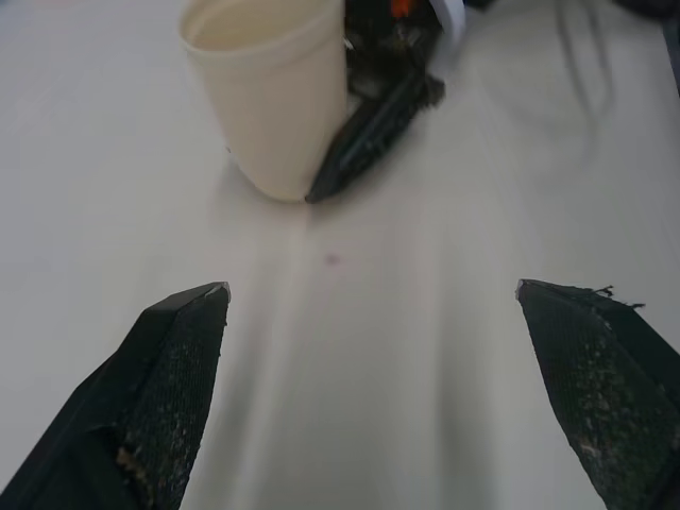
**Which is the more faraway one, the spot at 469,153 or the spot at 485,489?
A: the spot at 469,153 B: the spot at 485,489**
A

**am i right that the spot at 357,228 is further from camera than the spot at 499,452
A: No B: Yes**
B

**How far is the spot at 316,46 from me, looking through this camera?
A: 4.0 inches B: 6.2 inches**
B

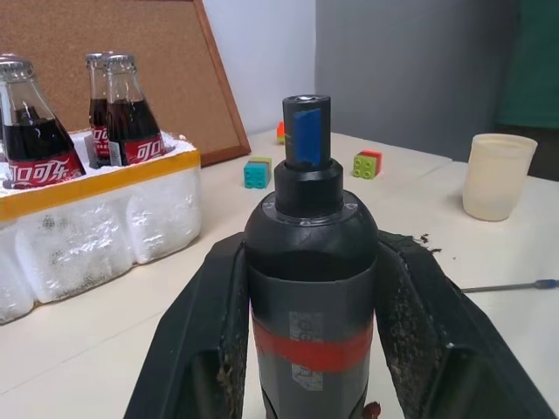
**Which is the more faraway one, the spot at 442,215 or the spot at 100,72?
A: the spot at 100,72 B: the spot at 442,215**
B

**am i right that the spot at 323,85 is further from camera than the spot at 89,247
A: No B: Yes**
B

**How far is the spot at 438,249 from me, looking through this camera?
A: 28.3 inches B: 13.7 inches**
B

